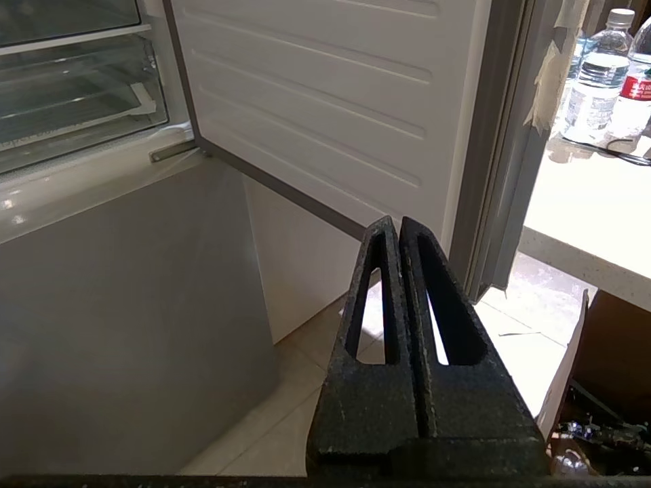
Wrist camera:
**Depth estimate for the point at 213,455, please. Measure in inches. Answer in a sentence.**
Measured from the camera, the point at 213,455 is 43.9 in away.

**How far off is the point at 432,74 from whoever took this picture in inches? Answer in a sentence.**
Looking through the camera, the point at 432,74 is about 14.2 in away.

**camera to the point at 639,337 distance pls
Measure in inches. Answer in a sentence.**
From the viewpoint of this photo, the point at 639,337 is 40.4 in away.

**If I'm looking through this camera, how far away is the point at 60,287 in inches? Answer in a sentence.**
Measured from the camera, the point at 60,287 is 27.4 in away.

**What is the distance between the camera and the point at 134,46 in inches? Answer in a sentence.**
In camera coordinates, the point at 134,46 has a depth of 28.2 in.

**Is the point at 492,321 more than 100 in from where the picture was taken? Reply YES or NO.**
NO

**If I drew a straight line from the point at 213,455 to the point at 60,287, how long would it be in inches? Answer in a sentence.**
The segment joining the point at 213,455 and the point at 60,287 has a length of 25.1 in.

**How far into the scene is the point at 604,346, counting from the camera in inches? Answer in a sentence.**
From where the picture was taken, the point at 604,346 is about 42.8 in away.

